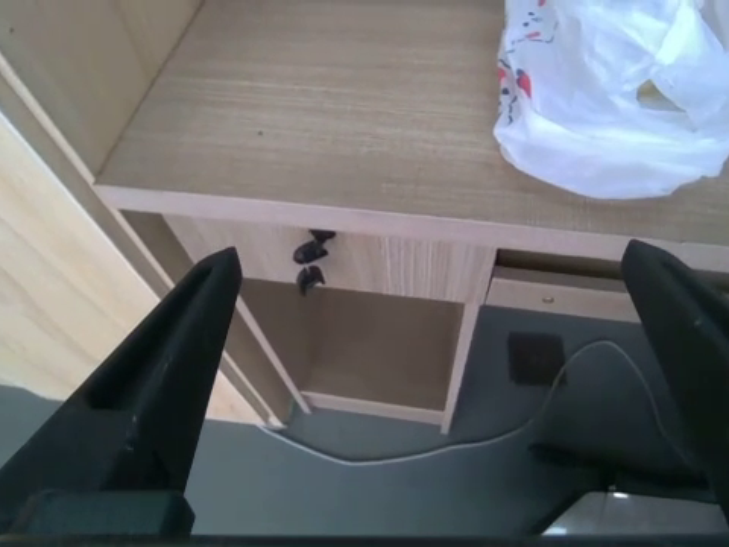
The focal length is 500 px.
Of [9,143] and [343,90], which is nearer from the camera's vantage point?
[9,143]

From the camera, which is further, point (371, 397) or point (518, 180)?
point (371, 397)

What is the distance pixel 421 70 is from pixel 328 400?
25.05 inches

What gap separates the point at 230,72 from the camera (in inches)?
17.82

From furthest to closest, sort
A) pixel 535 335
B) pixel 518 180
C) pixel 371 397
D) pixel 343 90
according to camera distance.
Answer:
pixel 535 335 → pixel 371 397 → pixel 343 90 → pixel 518 180

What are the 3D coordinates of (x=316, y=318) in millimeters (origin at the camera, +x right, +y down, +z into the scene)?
(-87, 83, 921)

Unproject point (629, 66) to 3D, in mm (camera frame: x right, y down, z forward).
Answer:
(135, -105, 250)

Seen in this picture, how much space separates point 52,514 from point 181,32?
51.2cm

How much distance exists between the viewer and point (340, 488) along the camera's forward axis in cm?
91.0

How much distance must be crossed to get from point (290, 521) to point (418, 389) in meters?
0.330

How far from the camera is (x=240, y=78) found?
44.8 centimetres

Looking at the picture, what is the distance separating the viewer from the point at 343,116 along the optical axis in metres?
0.413

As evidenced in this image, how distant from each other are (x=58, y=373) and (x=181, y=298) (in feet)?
2.723

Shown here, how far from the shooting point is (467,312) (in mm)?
527

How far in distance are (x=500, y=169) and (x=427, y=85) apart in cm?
10.9

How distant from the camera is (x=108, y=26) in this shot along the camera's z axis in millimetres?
390

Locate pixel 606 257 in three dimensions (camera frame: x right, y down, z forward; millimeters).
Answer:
(177, -12, 358)

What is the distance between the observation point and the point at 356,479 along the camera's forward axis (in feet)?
3.005

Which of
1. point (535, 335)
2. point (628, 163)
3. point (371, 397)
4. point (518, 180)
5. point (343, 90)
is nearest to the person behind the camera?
point (628, 163)

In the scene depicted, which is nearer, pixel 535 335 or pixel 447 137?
pixel 447 137

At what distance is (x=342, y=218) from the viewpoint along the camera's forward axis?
0.372 metres

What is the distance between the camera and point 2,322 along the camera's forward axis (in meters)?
0.635

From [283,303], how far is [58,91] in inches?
16.99
